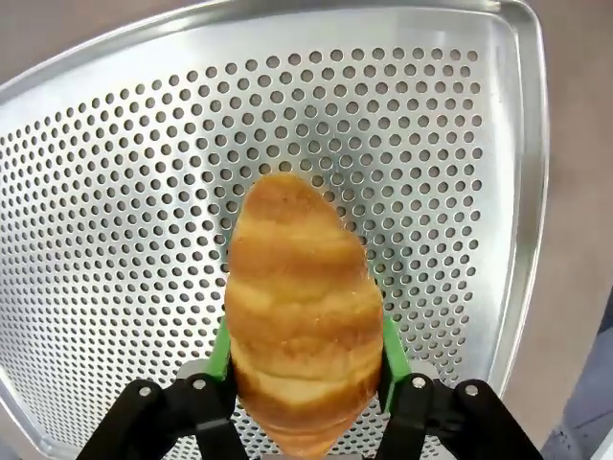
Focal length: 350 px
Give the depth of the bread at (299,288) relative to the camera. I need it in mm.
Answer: The camera is 104 millimeters from the bread at (299,288).
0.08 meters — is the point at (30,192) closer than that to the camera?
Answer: no
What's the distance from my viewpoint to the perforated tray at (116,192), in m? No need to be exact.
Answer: Approximately 0.14 meters.
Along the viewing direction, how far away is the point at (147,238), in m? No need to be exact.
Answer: It's roughly 0.15 meters from the lens.
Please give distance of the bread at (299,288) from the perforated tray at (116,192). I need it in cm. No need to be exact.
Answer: I get 10 centimeters.
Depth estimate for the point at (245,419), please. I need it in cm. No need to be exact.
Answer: Its depth is about 19 centimeters.
